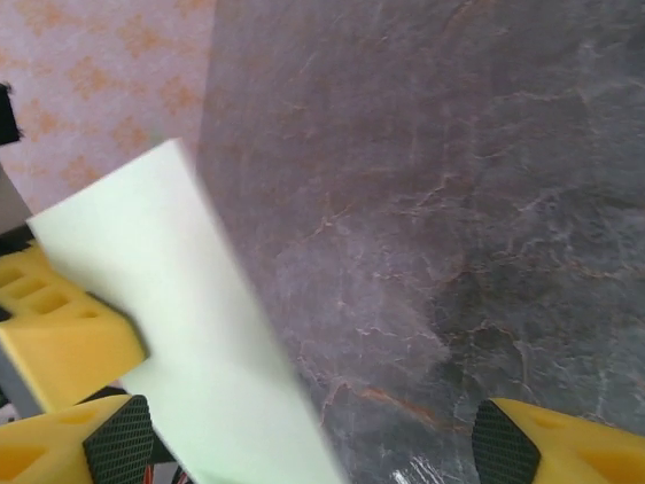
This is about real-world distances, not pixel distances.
Point (263, 148) lies at a distance from point (271, 204) of about 0.058 m.
Point (76, 428) lies at a distance from point (327, 460) of about 0.056 m.
Point (295, 368) lies at a distance from point (212, 18) of about 0.523 m.
